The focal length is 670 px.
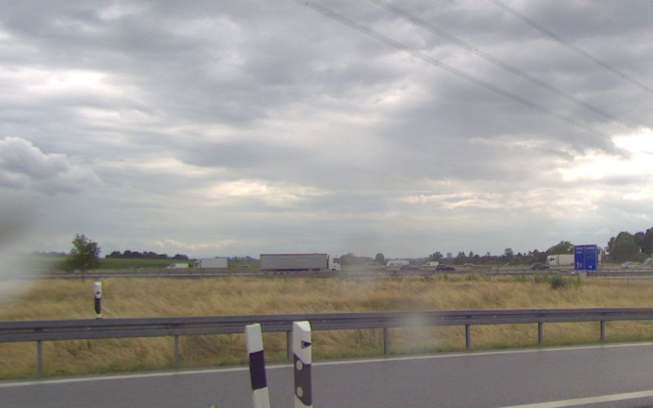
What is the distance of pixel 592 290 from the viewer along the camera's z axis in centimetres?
4039

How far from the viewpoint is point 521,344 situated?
1308 centimetres

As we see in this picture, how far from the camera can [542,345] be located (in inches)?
515

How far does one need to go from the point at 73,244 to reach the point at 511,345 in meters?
78.8

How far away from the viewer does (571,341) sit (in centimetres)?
1361

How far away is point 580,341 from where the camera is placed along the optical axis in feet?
44.1

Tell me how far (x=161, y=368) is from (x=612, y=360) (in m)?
7.18

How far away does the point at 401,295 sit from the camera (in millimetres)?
39160

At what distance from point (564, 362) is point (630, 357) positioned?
1376 mm

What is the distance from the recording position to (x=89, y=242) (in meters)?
84.6

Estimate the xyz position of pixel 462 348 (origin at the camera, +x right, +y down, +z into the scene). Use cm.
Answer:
(264, 267, 1252)

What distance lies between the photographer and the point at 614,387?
757cm

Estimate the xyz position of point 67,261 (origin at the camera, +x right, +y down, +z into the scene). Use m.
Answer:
(-29.77, 6.69, 84.10)

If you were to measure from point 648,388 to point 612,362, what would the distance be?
295 cm

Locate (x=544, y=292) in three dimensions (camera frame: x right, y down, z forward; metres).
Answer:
(13.34, 5.16, 38.94)

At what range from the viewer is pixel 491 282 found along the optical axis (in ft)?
157

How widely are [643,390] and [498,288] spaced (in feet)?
116
